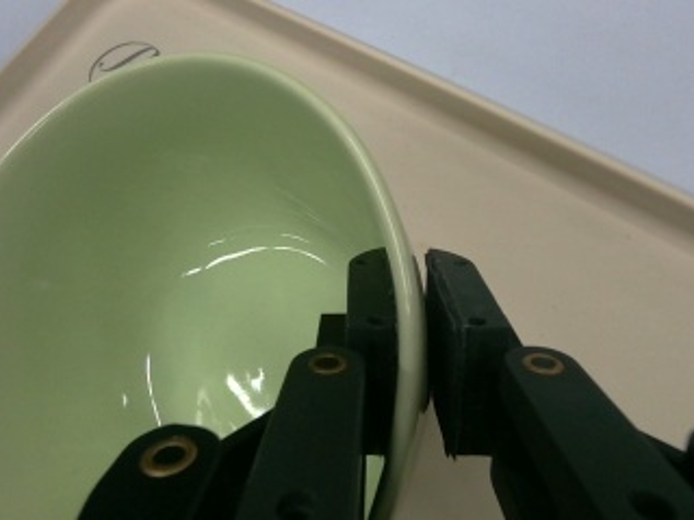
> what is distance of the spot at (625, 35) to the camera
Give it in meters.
0.156 meters.
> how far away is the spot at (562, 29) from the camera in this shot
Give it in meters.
0.163 meters.
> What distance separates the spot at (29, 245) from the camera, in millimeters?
102 millimeters.
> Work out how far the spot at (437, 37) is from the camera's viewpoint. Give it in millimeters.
177 millimeters.
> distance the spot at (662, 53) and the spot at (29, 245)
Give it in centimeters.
19.0 centimeters.
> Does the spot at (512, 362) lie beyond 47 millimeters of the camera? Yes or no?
Yes.
